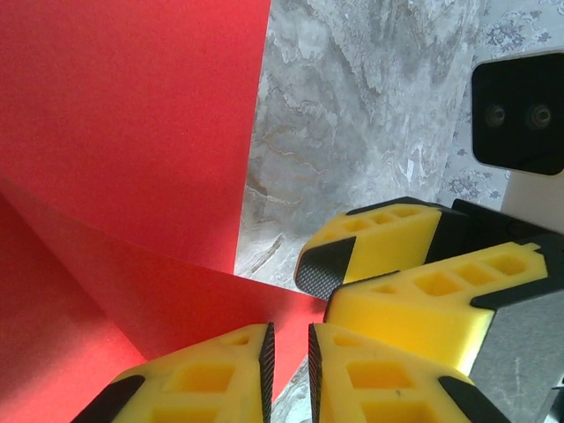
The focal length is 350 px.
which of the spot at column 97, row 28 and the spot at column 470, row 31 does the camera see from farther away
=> the spot at column 470, row 31
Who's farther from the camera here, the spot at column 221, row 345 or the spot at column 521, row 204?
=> the spot at column 521, row 204
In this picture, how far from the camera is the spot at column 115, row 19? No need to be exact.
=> approx. 3 in
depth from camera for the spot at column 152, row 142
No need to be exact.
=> approx. 4 in
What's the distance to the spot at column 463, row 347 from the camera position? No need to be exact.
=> approx. 3 in
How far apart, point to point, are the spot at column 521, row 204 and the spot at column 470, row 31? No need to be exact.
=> approx. 15 in
